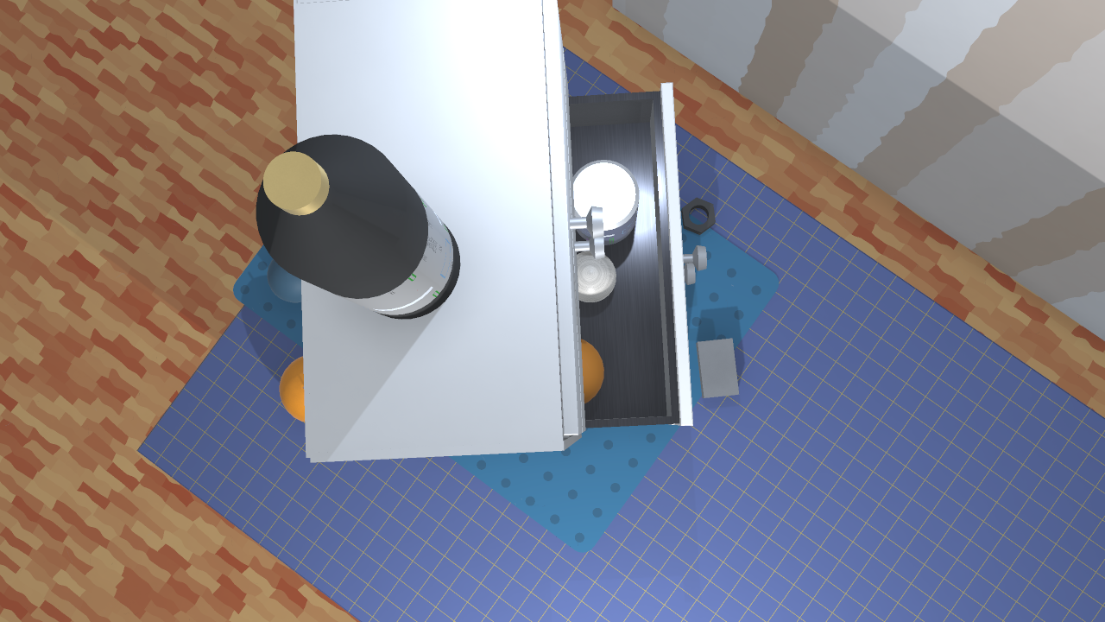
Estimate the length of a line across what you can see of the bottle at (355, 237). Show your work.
Actual size: about 8.3 cm
Edge pixels: (331, 292), (390, 161)
Apparent size = sqrt((390 - 331)^2 + (292 - 161)^2) = 144 px
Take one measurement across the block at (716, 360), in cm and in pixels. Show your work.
Actual size: about 6.7 cm
Edge pixels: (714, 340), (720, 395)
Apparent size = sqrt((720 - 714)^2 + (395 - 340)^2) = 55 px
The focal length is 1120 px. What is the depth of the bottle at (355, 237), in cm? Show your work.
Distance from the camera = focal length * actual size / apparent size = 1120 * 8.3 / 144 = 64.6 cm
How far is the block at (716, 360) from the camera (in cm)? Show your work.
Distance from the camera = focal length * actual size / apparent size = 1120 * 6.7 / 55 = 136.4 cm
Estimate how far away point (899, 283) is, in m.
1.37
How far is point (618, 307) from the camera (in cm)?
124.8
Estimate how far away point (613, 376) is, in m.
1.24
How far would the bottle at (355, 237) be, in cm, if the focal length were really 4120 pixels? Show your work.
Distance from the camera = focal length * actual size / apparent size = 4120 * 8.3 / 144 = 237.5 cm
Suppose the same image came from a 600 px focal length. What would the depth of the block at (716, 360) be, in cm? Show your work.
Distance from the camera = focal length * actual size / apparent size = 600 * 6.7 / 55 = 73.1 cm
